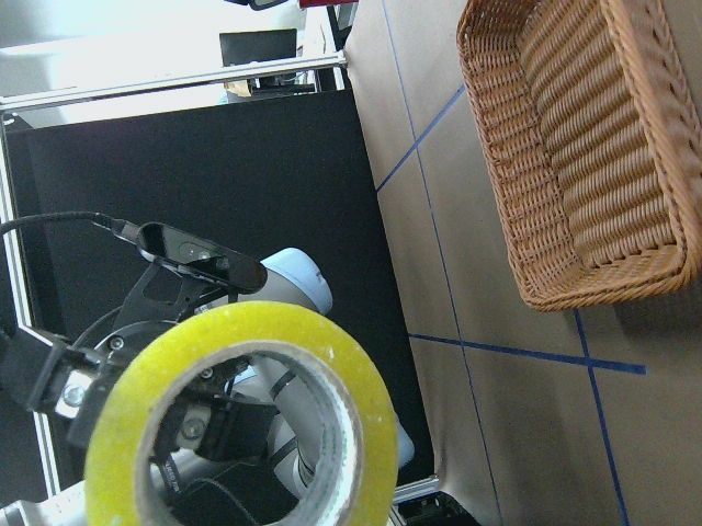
Camera distance of the spot at pixel column 538, row 96, in inches? Spell it out. Answer: twenty-two inches
The spot at pixel column 125, row 93 or the spot at pixel column 541, row 110: which one is farther away from the camera? Answer: the spot at pixel column 125, row 93
Straight-line distance, the spot at pixel column 125, row 93 to the spot at pixel column 446, row 153, in inches? Spell it out. Answer: thirty-six inches
how far is the spot at pixel column 541, row 110 from the spot at pixel column 247, row 105 in real life
Report lengths in inches. Spell it out. Answer: thirty-nine inches
If you measured straight from the spot at pixel column 511, row 429 to the spot at pixel column 538, row 96 with a ruler, what would you get, in inches? Spell it out. Answer: twenty-one inches
